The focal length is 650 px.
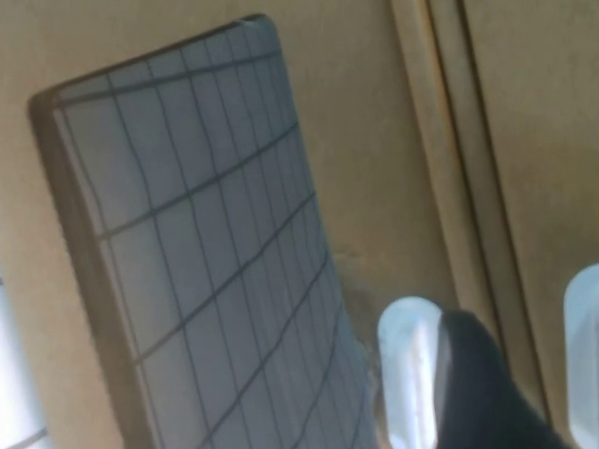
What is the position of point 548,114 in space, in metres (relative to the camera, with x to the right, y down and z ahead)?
(0.049, -0.022, 0.128)

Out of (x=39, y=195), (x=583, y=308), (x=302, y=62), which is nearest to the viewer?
(x=583, y=308)

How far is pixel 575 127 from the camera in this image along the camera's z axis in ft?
0.416

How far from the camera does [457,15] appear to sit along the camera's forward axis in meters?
0.133

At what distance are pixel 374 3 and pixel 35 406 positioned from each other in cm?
15.9

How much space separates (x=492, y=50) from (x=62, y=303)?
0.135m

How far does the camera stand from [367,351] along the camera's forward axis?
0.151 metres

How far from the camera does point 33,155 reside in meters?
0.186

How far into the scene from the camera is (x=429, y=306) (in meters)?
0.143

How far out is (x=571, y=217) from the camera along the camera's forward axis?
129 millimetres

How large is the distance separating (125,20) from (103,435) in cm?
11.6

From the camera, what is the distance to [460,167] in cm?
13.6

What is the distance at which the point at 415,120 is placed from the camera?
139 millimetres

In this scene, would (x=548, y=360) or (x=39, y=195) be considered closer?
(x=548, y=360)

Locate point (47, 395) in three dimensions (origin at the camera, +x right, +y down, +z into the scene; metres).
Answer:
(-0.076, 0.052, 0.200)

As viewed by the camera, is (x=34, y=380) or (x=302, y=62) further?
(x=34, y=380)

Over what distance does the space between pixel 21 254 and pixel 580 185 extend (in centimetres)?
15.3

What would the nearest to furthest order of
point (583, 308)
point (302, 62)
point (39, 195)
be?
point (583, 308)
point (302, 62)
point (39, 195)

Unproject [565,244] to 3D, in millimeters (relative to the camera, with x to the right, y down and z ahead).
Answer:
(53, 4, 131)

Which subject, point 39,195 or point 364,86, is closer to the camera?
point 364,86

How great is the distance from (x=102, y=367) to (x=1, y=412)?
0.046 metres

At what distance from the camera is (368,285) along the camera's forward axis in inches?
5.91
